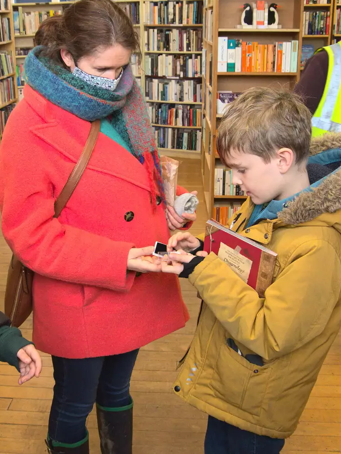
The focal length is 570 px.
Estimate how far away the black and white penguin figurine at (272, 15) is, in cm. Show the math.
Opposite edges: (273, 3), (272, 28)
Real span ≈ 18.5 cm
Span in the image = √((273 − 272)² + (28 − 3)²) = 25 px
Distance from the camera = focal length × real span ÷ span in the image = 570 × 18.5 ÷ 25 = 421.8 cm
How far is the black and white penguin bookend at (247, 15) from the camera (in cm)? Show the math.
Opposite edges: (247, 3), (247, 27)
Real span ≈ 18.2 cm
Span in the image = 27 − 3 = 24 px
Distance from the camera = focal length × real span ÷ span in the image = 570 × 18.2 ÷ 24 = 432.2 cm
